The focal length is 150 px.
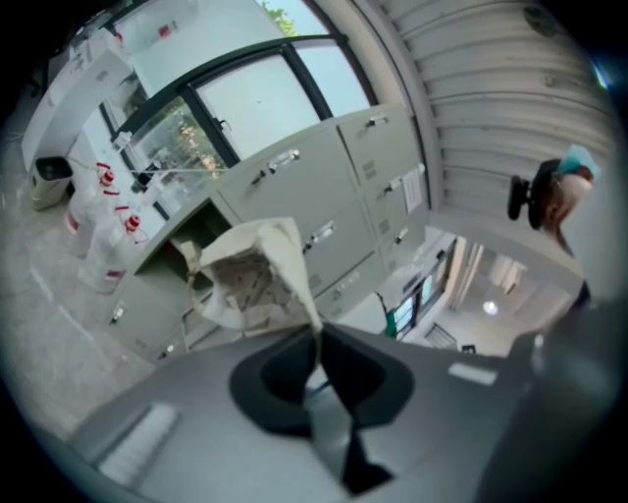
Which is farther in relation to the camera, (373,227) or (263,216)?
(373,227)

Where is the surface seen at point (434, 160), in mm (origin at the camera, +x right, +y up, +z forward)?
(1228, 935, 1148)

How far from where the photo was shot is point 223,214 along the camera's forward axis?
399mm

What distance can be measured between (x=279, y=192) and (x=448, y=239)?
3.110 m

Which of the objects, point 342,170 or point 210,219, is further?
point 210,219

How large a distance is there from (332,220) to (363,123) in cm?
40.6

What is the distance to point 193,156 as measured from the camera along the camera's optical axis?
2.585 feet

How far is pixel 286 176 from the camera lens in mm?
433

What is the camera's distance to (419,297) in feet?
10.169

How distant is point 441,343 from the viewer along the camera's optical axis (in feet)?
12.500

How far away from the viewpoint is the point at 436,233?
186.3cm

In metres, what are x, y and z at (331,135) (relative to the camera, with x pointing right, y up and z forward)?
(0.053, 0.398, 0.432)

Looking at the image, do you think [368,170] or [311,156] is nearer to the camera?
[311,156]

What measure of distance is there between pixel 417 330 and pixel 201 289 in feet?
19.767

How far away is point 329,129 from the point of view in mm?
421

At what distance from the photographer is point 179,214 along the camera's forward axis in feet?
1.114

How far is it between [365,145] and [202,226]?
0.845 m
